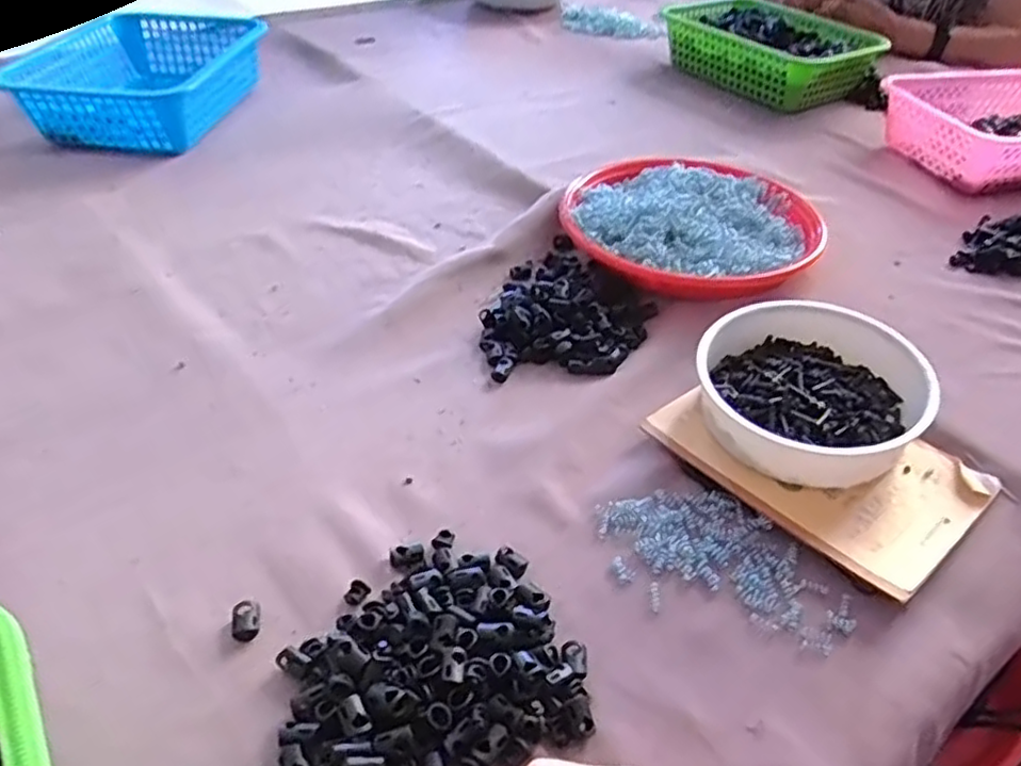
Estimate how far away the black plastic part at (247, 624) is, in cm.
39.8
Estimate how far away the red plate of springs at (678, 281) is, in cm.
71.5
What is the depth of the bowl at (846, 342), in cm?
52.5
